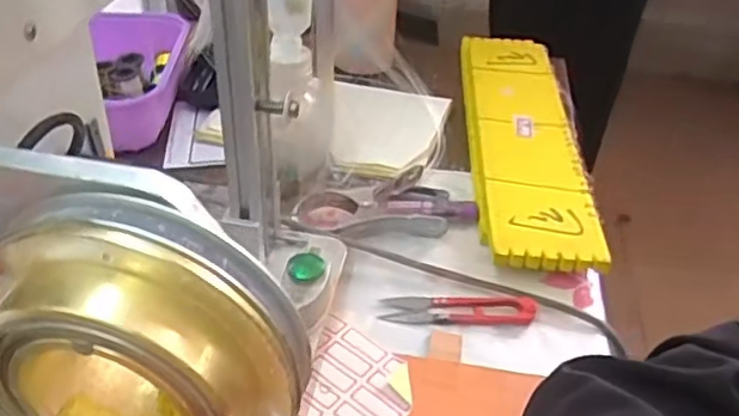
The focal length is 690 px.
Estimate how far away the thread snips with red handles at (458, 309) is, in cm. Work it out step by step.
Opposite edges: (383, 311), (537, 311)
Actual span ≈ 10.4 cm
Apparent span = 537 − 383 = 154 px
Depth = focal length × actual span / apparent span = 690 × 10.4 / 154 = 46.6 cm
